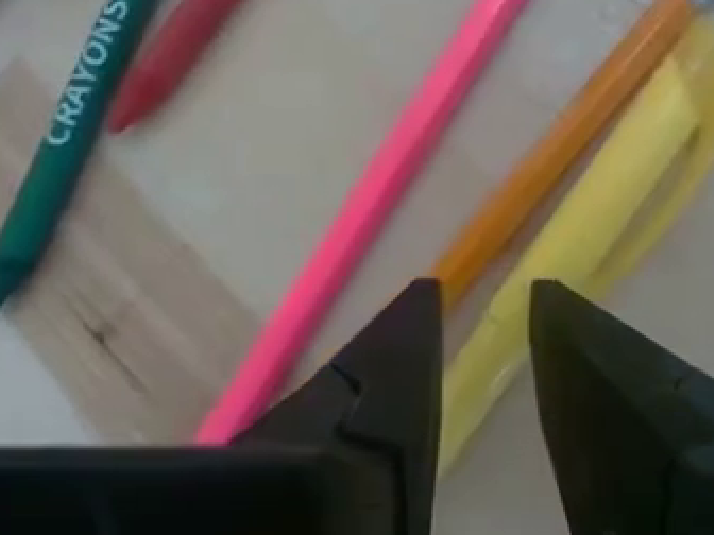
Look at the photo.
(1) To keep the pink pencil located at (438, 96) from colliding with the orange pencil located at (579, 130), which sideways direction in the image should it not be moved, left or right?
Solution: right
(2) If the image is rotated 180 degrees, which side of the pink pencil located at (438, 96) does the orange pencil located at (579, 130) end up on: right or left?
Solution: left
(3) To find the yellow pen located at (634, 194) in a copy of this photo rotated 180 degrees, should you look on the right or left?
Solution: left
